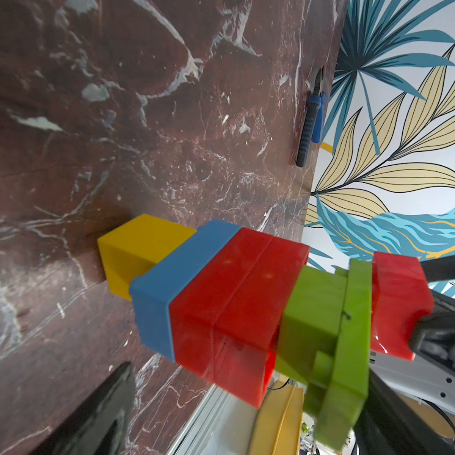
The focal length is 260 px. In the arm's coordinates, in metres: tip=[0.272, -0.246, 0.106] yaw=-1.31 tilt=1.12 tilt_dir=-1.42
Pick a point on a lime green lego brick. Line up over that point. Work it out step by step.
Lime green lego brick: at (313, 313)
Where the gripper would land: (236, 369)
Error right in the picture ≈ 0.018 m
Error up in the picture ≈ 0.020 m
Picture right, in the arm's axes = (cos(yaw), sin(yaw)) = (cos(-1.31), sin(-1.31)) = (0.258, -0.966)
Picture up, in the arm's axes = (-sin(yaw), cos(yaw)) = (0.966, 0.258)
Move = error right * picture right + error up * picture up = 0.018 * (0.258, -0.966) + 0.020 * (0.966, 0.258) = (0.024, -0.012) m
New position = tip + move = (0.272, -0.246) + (0.024, -0.012) = (0.296, -0.258) m
Distance to move = sqrt(0.024^2 + (-0.012)^2) = 0.027 m
Lined up before moving (within 0.02 m)? 0.027 >= 0.02, so no
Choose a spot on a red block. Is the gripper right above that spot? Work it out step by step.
Red block: at (401, 292)
Where the gripper would land: (236, 369)
Error right in the picture ≈ 0.047 m
Error up in the picture ≈ 0.016 m
Picture right, in the arm's axes = (cos(yaw), sin(yaw)) = (cos(-1.31), sin(-1.31)) = (0.258, -0.966)
Picture up, in the arm's axes = (-sin(yaw), cos(yaw)) = (0.966, 0.258)
Move = error right * picture right + error up * picture up = 0.047 * (0.258, -0.966) + 0.016 * (0.966, 0.258) = (0.028, -0.041) m
New position = tip + move = (0.272, -0.246) + (0.028, -0.041) = (0.300, -0.287) m
Distance to move = sqrt(0.028^2 + (-0.041)^2) = 0.050 m
Lined up (within 0.02 m)? 0.050 >= 0.02, so no
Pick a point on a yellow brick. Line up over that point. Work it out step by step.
Yellow brick: at (146, 239)
Where the gripper would land: (236, 369)
Error right in the picture ≈ 0.027 m (measured in the arm's xy plane; from this camera angle, the point appears left of the landing spot)
Error up in the picture ≈ 0.019 m
Picture right, in the arm's axes = (cos(yaw), sin(yaw)) = (cos(-1.31), sin(-1.31)) = (0.258, -0.966)
Picture up, in the arm's axes = (-sin(yaw), cos(yaw)) = (0.966, 0.258)
Move = error right * picture right + error up * picture up = 0.027 * (0.258, -0.966) + 0.019 * (0.966, 0.258) = (0.025, -0.021) m
New position = tip + move = (0.272, -0.246) + (0.025, -0.021) = (0.297, -0.267) m
Distance to move = sqrt(0.025^2 + (-0.021)^2) = 0.033 m
Lined up before moving (within 0.02 m)? 0.033 >= 0.02, so no
